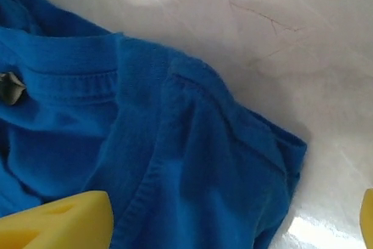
- What 3D move, in the hand's own frame, puts the fingertips on the small dark tag at (5, 87)? Reply in plain English.
- 3.9 in left, 0.3 in up and 2.4 in forward, relative to the hand.
